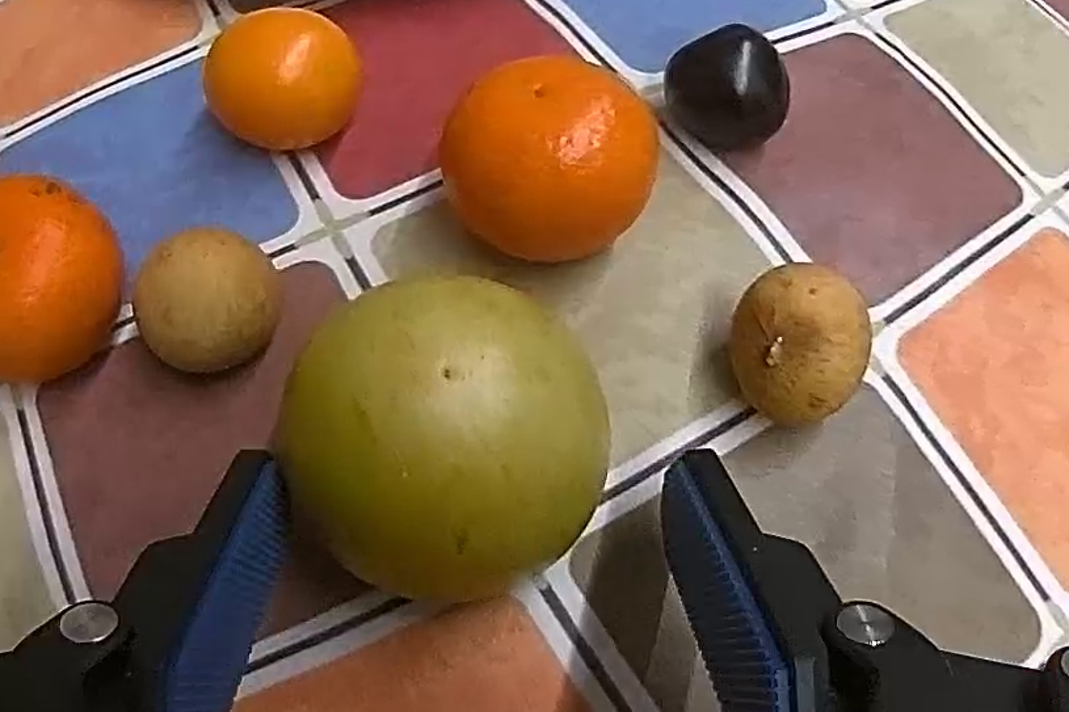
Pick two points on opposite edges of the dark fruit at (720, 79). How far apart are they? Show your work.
True size ≈ 2.7 cm
Endpoints: (700, 35), (752, 150)
Size in pixels = √((752 − 700)² + (150 − 35)²) = 126 px
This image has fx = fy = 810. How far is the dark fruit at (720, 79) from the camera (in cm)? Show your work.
Depth = focal length × true size / size in pixels = 810 × 2.7 / 126 = 17.4 cm
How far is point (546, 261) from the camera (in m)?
0.149
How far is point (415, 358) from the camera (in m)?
0.101
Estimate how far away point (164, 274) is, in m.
0.135
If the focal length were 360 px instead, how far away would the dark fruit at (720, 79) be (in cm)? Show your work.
Depth = focal length × true size / size in pixels = 360 × 2.7 / 126 = 7.7 cm
